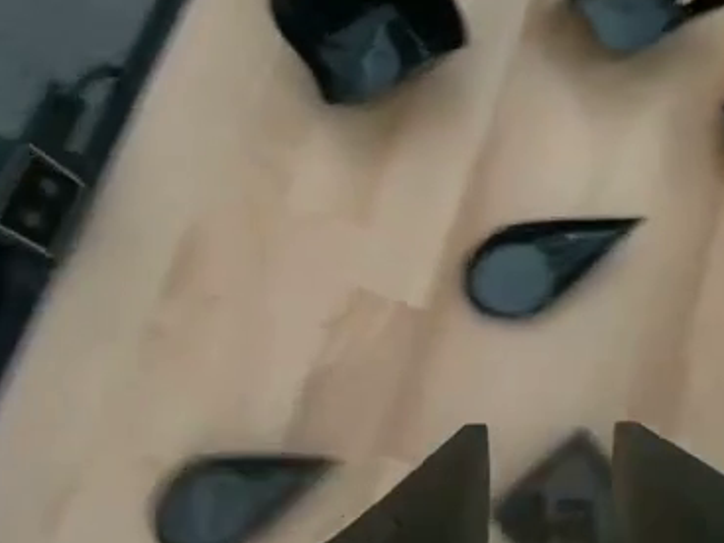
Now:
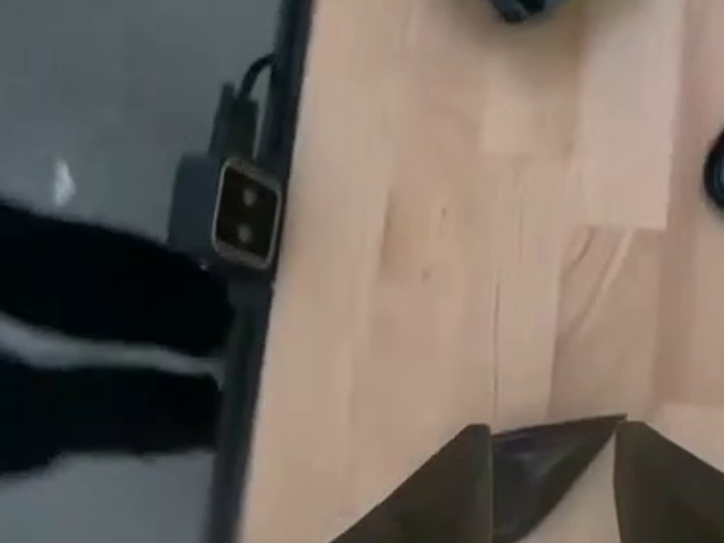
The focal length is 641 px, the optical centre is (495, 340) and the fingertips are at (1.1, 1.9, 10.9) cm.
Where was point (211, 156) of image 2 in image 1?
[21, 139]
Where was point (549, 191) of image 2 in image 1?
[336, 253]
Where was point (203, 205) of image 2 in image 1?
out of view
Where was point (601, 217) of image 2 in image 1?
[372, 284]
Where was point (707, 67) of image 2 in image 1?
[488, 185]
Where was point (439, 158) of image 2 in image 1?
[248, 201]
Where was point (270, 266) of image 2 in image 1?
[52, 255]
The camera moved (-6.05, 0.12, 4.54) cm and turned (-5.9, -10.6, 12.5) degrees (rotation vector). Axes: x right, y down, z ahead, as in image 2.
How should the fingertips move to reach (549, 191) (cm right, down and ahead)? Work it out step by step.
Match in image 1: (336, 253)
Lens distortion: small
Without the rotation = (336, 253) rotated by (5.9, 10.6, -12.5) degrees = (433, 212)
Disparity in x = 433 - 549 = -116 px
Pixels from centre = 433 - 495 = -62 px
Depth = (focal length * move right - pixels from centre * move ahead) / disparity = (641 * (-6.05) - (-62) * 4.54) / (-116) = (-3878.05 - (-281.48)) / (-116) = -3596.57 / (-116) = 31.0 cm
Right of the camera = (x - centre x) * depth / focal length = (549 - 495) * 31.0 / 641 = 2.6 cm
Down from the camera = (y - centre y) * depth / focal length = (191 - 340) * 31.0 / 641 = -7.2 cm
Offset = (right, down, depth) - fingertips = (2.6, -7.2, 31.0) - (1.1, 1.9, 10.9) = (1.5, -9.1, 20.1) cm
Would the fingertips close on that exact spot? no
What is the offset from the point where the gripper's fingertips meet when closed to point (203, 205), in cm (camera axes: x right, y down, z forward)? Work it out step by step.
Match in image 1: out of view, so can't triangulate
Depth ≈ 28.3 cm
Right of the camera = (x - centre x) * depth / focal length = (203 - 495) * 28.3 / 641 = -12.9 cm
Down from the camera = (y - centre y) * depth / focal length = (205 - 340) * 28.3 / 641 = -6.0 cm
Offset = (right, down, depth) - fingertips = (-12.9, -6.0, 28.3) - (1.1, 1.9, 10.9) = (-14.0, -7.9, 17.4) cm
Would the fingertips close on that exact spot? no
